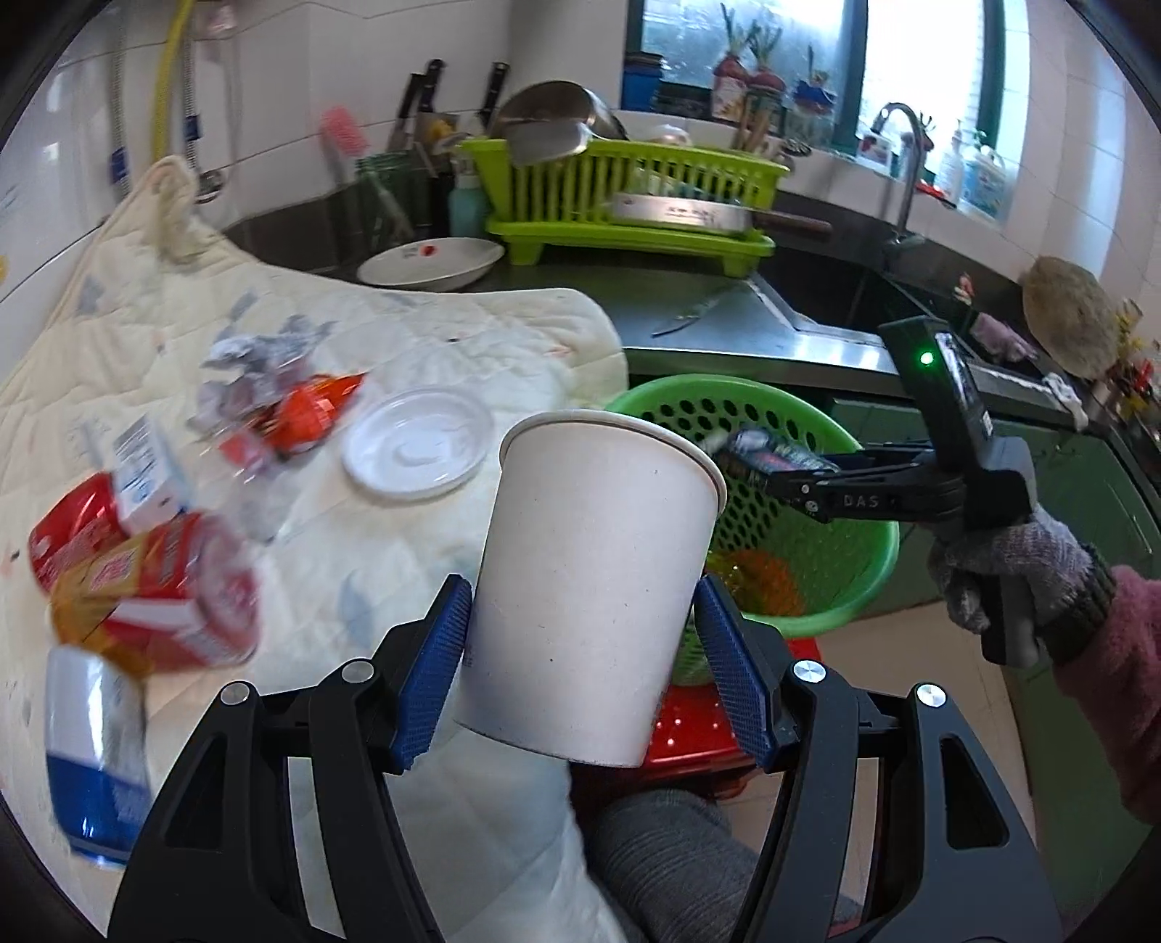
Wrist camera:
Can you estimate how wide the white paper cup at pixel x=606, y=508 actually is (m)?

~0.053 m.

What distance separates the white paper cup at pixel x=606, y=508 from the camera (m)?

~0.103 m.

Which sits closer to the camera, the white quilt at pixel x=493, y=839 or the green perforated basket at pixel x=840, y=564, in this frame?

The white quilt.

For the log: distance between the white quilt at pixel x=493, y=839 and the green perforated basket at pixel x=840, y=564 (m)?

~0.365 m.

